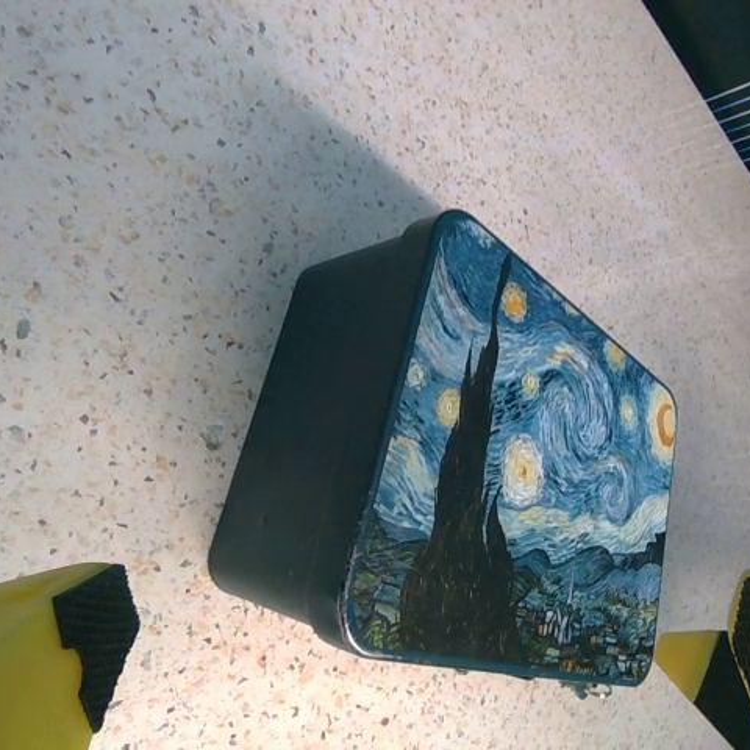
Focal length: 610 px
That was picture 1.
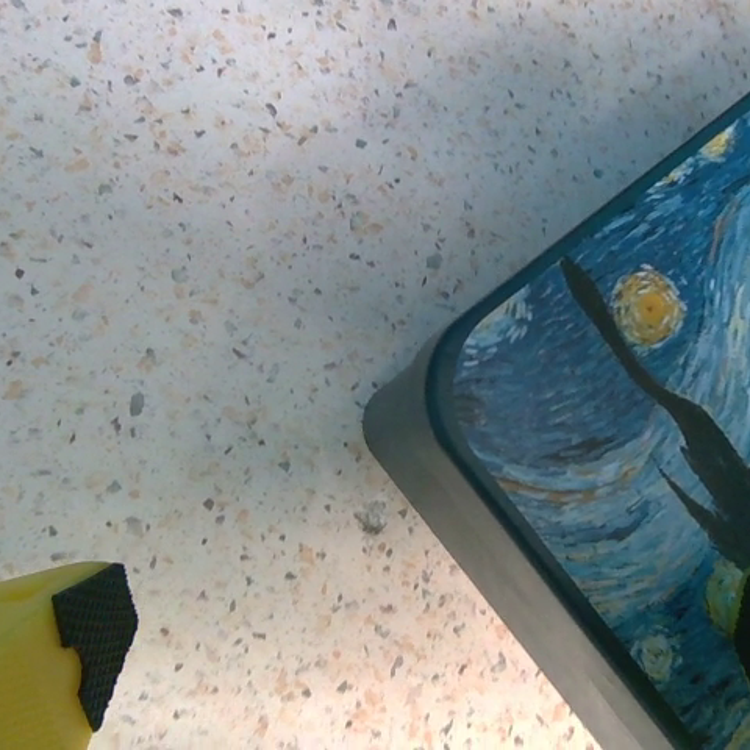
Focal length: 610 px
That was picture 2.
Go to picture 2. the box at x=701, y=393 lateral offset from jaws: 44mm right
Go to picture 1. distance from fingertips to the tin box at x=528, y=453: 113mm
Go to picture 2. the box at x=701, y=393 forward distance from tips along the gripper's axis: 19mm
